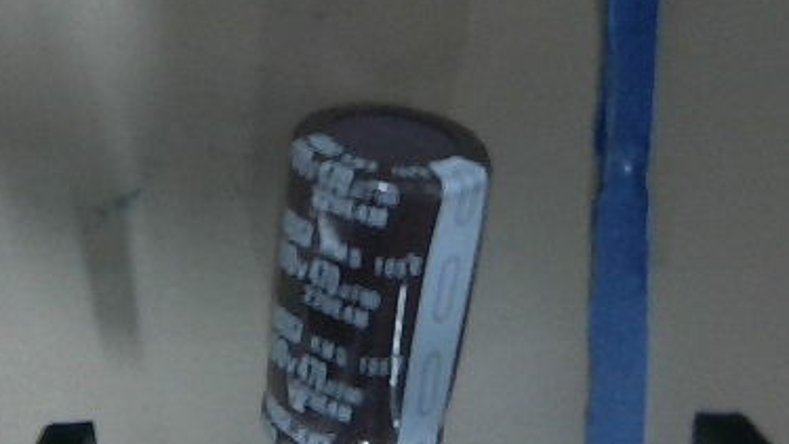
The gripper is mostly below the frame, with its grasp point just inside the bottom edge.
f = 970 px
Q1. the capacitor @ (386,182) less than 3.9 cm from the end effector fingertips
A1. No.

